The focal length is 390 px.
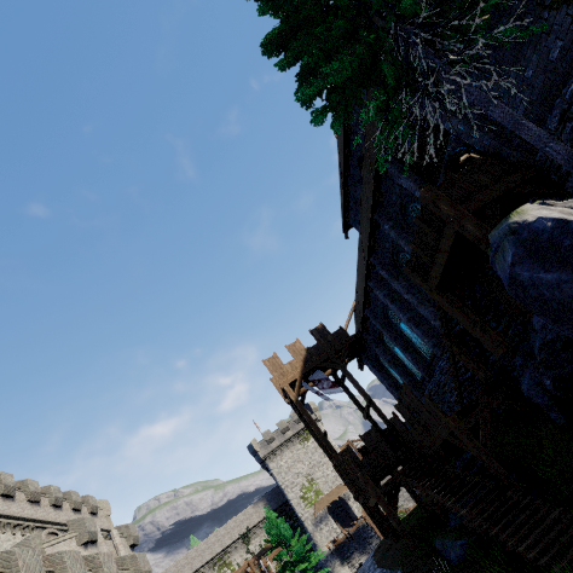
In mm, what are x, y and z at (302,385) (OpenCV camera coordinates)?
(1238, 6863, 26023)

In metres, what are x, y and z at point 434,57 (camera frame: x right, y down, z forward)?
(3.07, -4.63, 8.10)

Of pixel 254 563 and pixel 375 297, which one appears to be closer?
pixel 375 297

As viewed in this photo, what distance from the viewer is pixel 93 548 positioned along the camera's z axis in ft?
94.4

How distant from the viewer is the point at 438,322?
17.6 meters

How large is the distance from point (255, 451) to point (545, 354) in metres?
51.1

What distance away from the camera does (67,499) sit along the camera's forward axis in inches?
1461

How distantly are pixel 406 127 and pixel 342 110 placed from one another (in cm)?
171

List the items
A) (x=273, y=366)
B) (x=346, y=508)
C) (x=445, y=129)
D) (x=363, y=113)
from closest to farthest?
(x=363, y=113) → (x=445, y=129) → (x=273, y=366) → (x=346, y=508)

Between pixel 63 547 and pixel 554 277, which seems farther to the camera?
pixel 63 547

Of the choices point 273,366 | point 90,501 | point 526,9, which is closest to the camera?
point 526,9

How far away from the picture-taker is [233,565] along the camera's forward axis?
163 feet

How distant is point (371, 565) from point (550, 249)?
2102cm

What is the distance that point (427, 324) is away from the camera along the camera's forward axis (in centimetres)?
1934

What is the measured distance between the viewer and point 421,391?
23645 mm

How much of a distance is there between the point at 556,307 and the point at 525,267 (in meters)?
0.83

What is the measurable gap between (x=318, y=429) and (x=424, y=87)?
1984 centimetres

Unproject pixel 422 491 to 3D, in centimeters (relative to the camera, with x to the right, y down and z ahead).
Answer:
(553, 832, 1446)

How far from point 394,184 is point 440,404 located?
12.6 metres

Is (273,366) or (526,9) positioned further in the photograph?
(273,366)

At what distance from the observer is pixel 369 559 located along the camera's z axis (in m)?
21.4

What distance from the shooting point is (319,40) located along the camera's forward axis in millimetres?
8980

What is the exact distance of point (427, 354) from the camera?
69.0ft
